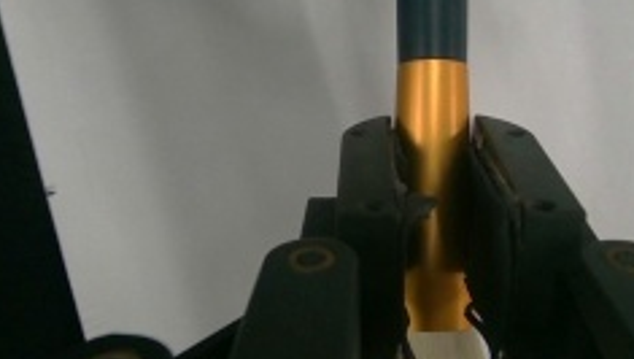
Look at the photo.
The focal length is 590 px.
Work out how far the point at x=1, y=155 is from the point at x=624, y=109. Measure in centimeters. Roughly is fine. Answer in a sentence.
As the crow flies, the point at x=1, y=155 to the point at x=624, y=109 is 22 centimeters.

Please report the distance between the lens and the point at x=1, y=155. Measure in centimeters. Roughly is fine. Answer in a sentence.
The depth of the point at x=1, y=155 is 23 centimeters.

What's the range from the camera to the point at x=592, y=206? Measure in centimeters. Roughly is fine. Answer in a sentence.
Along the camera's viewing axis, the point at x=592, y=206 is 18 centimeters out.

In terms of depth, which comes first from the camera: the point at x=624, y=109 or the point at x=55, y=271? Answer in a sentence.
Looking at the point at x=624, y=109 and the point at x=55, y=271, what sits nearer the lens is the point at x=624, y=109.

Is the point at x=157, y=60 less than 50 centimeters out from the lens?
yes

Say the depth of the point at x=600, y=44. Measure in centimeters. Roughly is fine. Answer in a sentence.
From the lens, the point at x=600, y=44 is about 17 centimeters away.

